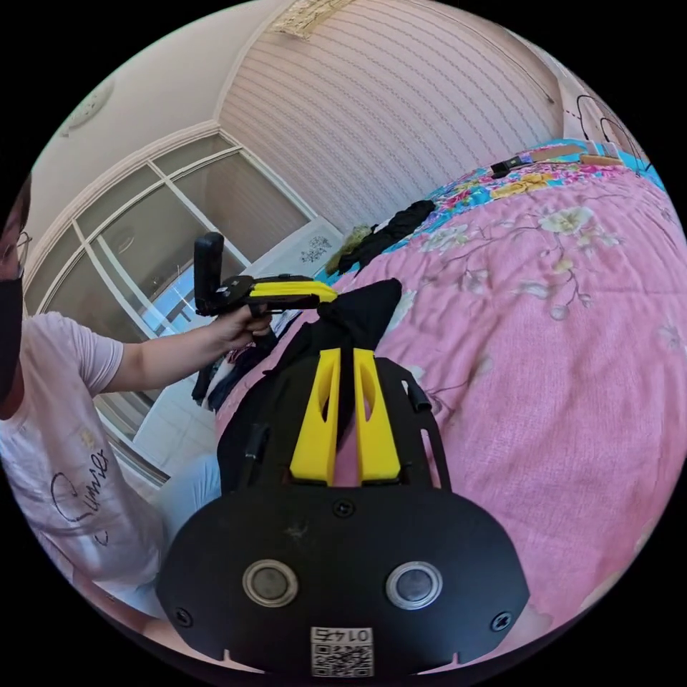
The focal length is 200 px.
Input: what is distance of the spot at pixel (315, 208) to the camera
Answer in cm. Just the number.
Output: 155
Input: Could you work out the distance between the spot at pixel (375, 262) and the spot at pixel (390, 315)? Answer in cm. Just the number.
Output: 34
Input: What's the straight distance from the spot at pixel (315, 208) over to the spot at pixel (310, 172)? Answer in cm. Just the number.
Output: 35
